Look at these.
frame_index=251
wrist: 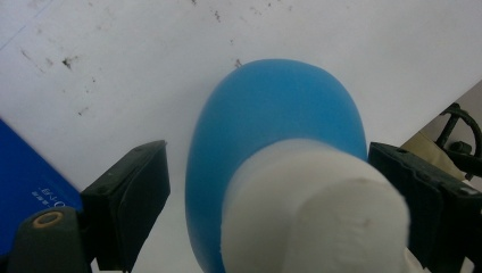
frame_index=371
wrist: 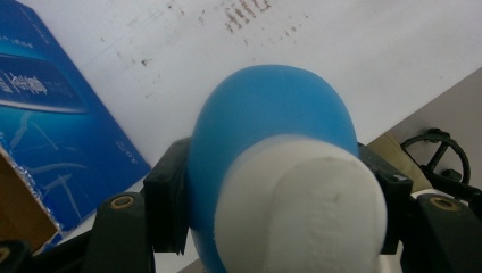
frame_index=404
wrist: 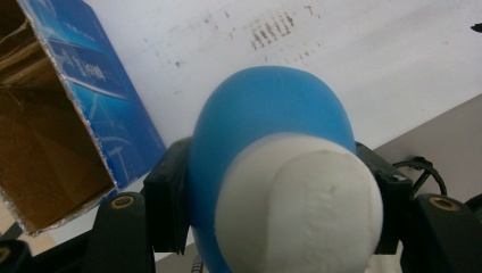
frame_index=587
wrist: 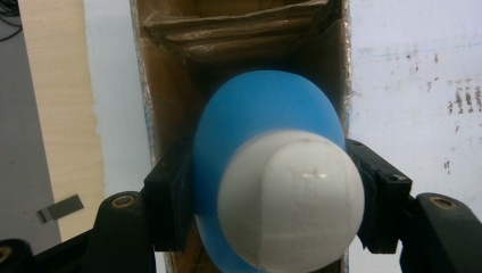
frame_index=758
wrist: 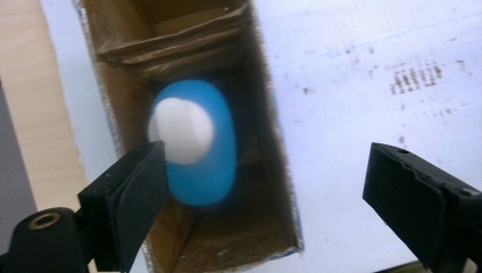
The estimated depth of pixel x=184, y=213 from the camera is 236 millimetres.
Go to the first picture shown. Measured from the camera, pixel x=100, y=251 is 66 millimetres away.
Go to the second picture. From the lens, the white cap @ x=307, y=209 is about 58 millimetres away.
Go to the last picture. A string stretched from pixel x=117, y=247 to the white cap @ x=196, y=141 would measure 65 millimetres.
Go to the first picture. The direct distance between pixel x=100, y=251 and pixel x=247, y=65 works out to 177 millimetres.
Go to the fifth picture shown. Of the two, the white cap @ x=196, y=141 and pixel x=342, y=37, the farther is pixel x=342, y=37.
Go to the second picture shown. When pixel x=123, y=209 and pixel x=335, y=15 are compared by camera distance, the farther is pixel x=335, y=15.
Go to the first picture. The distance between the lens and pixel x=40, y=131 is 214 millimetres.
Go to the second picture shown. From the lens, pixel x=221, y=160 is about 79 millimetres away.
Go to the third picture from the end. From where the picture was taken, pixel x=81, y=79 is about 231 millimetres away.
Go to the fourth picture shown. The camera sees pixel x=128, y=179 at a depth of 306 millimetres.
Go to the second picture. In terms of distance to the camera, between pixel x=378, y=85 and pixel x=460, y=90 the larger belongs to pixel x=460, y=90.
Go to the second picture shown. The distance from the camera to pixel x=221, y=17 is 311 millimetres.
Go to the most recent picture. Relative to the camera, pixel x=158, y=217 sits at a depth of 178 millimetres.
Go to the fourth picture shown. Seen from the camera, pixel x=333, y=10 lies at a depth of 123 millimetres.
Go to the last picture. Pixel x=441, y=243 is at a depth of 63 millimetres.
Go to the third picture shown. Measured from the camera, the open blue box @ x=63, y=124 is 325 millimetres away.
